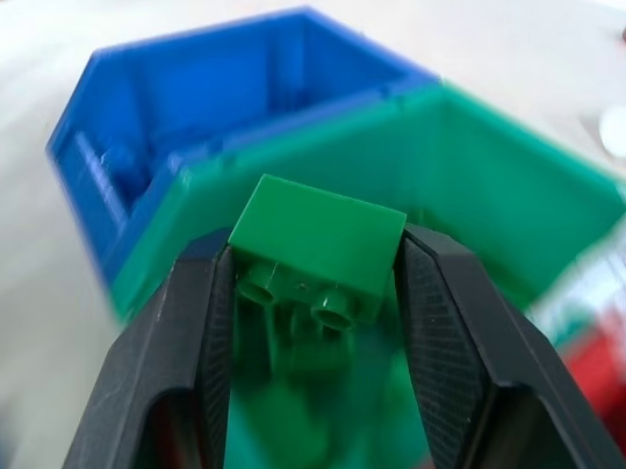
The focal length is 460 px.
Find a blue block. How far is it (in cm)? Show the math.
Position in the image: (164, 105)
Edges: (67, 190), (336, 23)
Size in pixels = √((336 − 67)² + (190 − 23)²) = 317 px
Real size ≈ 18.6 cm
Depth = focal length × real size ÷ size in pixels = 460 × 18.6 ÷ 317 = 27.0 cm
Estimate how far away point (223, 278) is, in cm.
8.0
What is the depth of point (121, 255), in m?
0.185
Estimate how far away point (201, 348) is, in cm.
6.1
